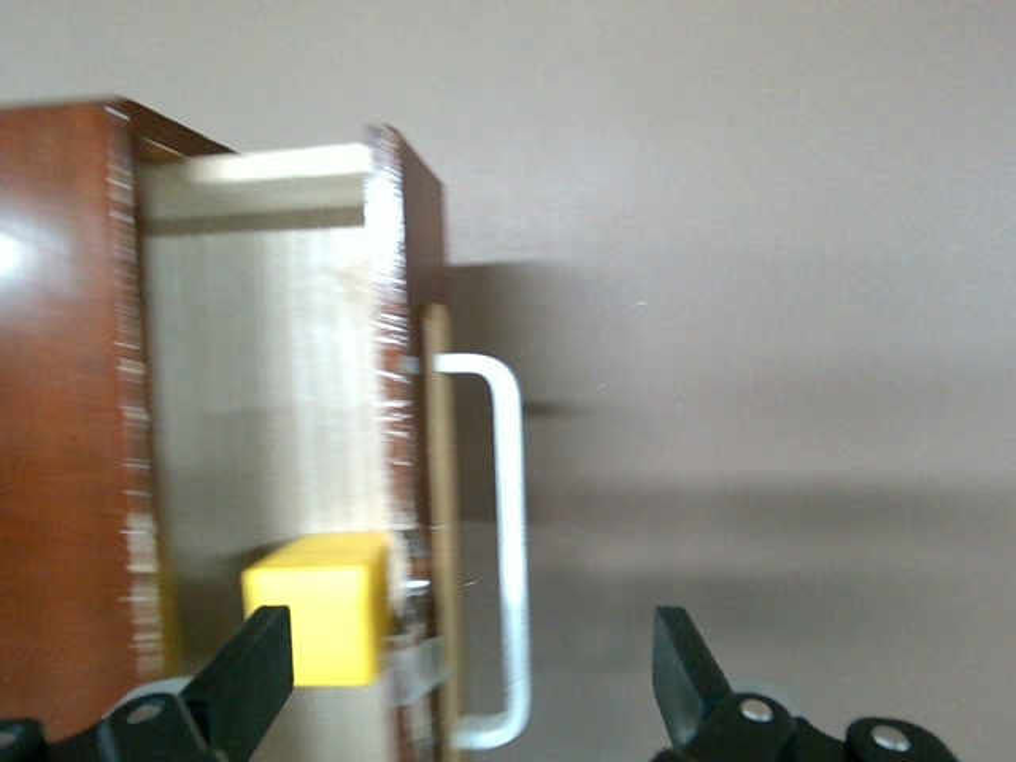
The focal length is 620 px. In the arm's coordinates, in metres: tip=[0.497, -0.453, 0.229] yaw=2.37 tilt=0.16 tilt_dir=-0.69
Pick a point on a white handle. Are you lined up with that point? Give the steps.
White handle: at (505, 723)
Where the gripper would land: (556, 447)
Gap right in the picture: about -0.008 m
Gap up in the picture: about -0.088 m
Picture right, in the arm's axes = (cos(yaw), sin(yaw)) = (cos(2.37), sin(2.37)) = (-0.717, 0.697)
Picture up, in the arm's axes = (-sin(yaw), cos(yaw)) = (-0.697, -0.717)
Move = gap right * picture right + gap up * picture up = -0.008 * (-0.717, 0.697) + (-0.088) * (-0.697, -0.717) = (0.067, 0.058) m
Target = tip + move = (0.497, -0.453) + (0.067, 0.058) = (0.564, -0.395) m
Length of the move = sqrt(0.067^2 + 0.058^2) = 0.089 m
Lined up (within 0.02 m)? 0.089 >= 0.02, so no
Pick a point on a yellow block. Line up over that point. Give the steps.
Yellow block: at (329, 578)
Where the gripper would land: (556, 447)
Gap right in the picture: about -0.072 m
Gap up in the picture: about -0.018 m
Picture right, in the arm's axes = (cos(yaw), sin(yaw)) = (cos(2.37), sin(2.37)) = (-0.717, 0.697)
Picture up, in the arm's axes = (-sin(yaw), cos(yaw)) = (-0.697, -0.717)
Move = gap right * picture right + gap up * picture up = -0.072 * (-0.717, 0.697) + (-0.018) * (-0.697, -0.717) = (0.064, -0.037) m
Target = tip + move = (0.497, -0.453) + (0.064, -0.037) = (0.561, -0.490) m
Length of the move = sqrt(0.064^2 + (-0.037)^2) = 0.074 m
Lined up before the move (within 0.02 m)? 0.074 >= 0.02, so no
